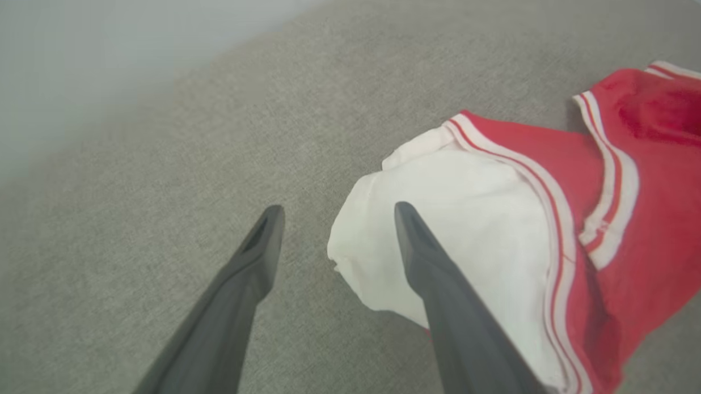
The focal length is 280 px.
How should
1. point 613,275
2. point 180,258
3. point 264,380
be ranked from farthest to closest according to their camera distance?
1. point 180,258
2. point 264,380
3. point 613,275

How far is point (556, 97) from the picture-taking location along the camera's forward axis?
0.210 meters

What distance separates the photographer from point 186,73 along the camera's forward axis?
25.5 cm

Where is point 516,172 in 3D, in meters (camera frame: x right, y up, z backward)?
(0.082, 0.012, -0.135)

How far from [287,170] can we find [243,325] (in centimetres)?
13.5

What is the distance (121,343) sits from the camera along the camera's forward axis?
154 millimetres

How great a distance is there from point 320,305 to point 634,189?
17.1 centimetres

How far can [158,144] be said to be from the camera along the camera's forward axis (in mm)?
214

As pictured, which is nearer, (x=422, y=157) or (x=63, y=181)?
(x=422, y=157)

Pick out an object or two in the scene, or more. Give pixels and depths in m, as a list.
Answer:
- white sleeve (446, 222): 0.131 m

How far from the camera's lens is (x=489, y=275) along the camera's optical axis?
116mm

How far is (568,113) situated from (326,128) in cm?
18.4

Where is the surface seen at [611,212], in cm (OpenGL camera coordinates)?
(11.9, -0.7, -12.0)

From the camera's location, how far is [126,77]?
0.356m

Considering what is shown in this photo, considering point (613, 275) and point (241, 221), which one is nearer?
point (613, 275)

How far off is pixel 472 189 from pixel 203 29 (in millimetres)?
424

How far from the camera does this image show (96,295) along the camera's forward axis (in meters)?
0.166

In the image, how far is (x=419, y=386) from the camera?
0.464ft
